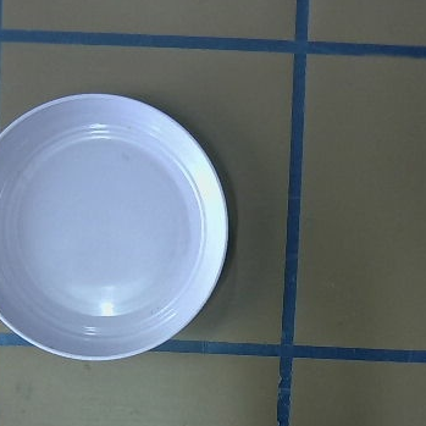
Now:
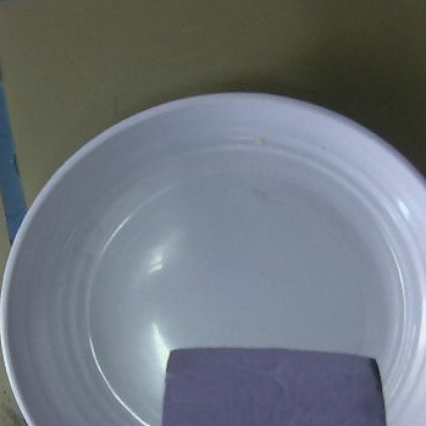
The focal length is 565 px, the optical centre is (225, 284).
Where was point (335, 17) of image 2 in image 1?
[175, 74]
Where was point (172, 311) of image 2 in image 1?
[67, 218]
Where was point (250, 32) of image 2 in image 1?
[131, 75]
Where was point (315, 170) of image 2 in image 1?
[155, 147]
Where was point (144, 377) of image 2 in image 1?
[45, 258]
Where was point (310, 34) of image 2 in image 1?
[162, 81]
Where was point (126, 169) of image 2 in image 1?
[53, 129]
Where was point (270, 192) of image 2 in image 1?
[131, 157]
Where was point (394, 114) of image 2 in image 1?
[202, 126]
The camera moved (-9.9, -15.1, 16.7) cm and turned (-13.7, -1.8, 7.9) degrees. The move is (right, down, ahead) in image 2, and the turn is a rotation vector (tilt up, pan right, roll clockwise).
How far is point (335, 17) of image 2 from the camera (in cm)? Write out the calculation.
Same point in image 1: (175, 74)
Lens distortion: small
With the camera's turn undone = (175, 74) rotated by (13.7, 1.8, -7.9) degrees = (146, -87)
Disparity in x = 146 - 335 = -189 px
Pixels from centre = 146 - 225 = -79 px
Depth = (focal length × move right - pixels from centre × move ahead) / disparity = (565 × (-9.9) - (-79) × 16.7) / (-189) = (-5593.5 - (-1319.3)) / (-189) = -4274.2 / (-189) = 22.6 cm
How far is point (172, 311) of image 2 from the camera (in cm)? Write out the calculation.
Same point in image 1: (67, 218)
Lens distortion: small
With the camera's turn undone = (67, 218) rotated by (13.7, 1.8, -7.9) degrees = (61, 99)
Disparity in y = 99 - 311 = -212 px
Pixels from centre = 99 - 284 = -185 px
Depth = (focal length × move down - pixels from centre × move ahead) / disparity = (565 × (-15.1) - (-185) × 16.7) / (-212) = (-8531.5 - (-3089.5)) / (-212) = -5442 / (-212) = 25.7 cm
